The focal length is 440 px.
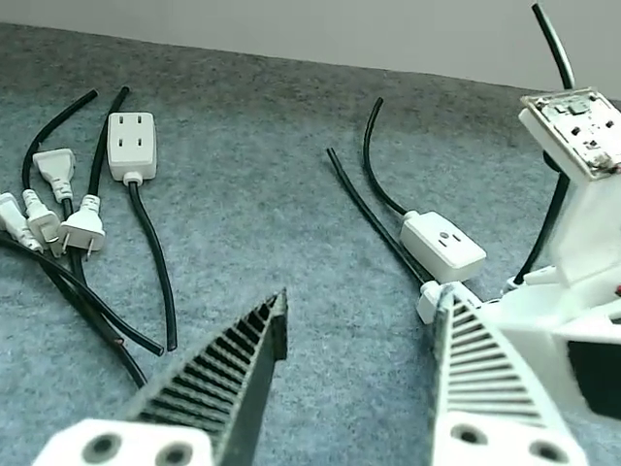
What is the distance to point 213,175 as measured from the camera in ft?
1.02

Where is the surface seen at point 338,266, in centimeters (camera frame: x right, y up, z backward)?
(1.7, -2.0, -27.4)

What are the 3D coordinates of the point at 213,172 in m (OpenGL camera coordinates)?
(-0.069, 0.044, -0.314)

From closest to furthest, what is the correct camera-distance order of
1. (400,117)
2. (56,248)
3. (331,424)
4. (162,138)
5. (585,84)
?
(331,424)
(56,248)
(162,138)
(400,117)
(585,84)

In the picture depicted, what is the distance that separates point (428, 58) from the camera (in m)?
0.43

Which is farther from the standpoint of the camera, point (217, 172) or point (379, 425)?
point (217, 172)

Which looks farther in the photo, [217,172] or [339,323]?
[217,172]

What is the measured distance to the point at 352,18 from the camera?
401mm

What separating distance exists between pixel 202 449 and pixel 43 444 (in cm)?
16.2

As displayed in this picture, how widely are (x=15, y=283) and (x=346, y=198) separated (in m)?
0.21

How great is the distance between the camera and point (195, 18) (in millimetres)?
395

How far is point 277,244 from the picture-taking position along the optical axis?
0.914 feet

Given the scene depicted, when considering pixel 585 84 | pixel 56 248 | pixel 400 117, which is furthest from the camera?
pixel 585 84

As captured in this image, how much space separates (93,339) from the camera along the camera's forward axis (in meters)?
0.22

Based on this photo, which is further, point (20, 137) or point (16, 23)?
point (16, 23)

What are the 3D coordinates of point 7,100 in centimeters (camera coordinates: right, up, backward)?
(-23.1, 10.2, -33.3)

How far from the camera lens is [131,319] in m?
0.23

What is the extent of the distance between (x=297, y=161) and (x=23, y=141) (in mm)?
193

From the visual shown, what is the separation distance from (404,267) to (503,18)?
27.5cm

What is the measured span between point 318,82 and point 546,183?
0.22m

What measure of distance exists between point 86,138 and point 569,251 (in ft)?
1.02

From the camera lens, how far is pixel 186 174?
308 mm

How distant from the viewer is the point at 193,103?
364mm
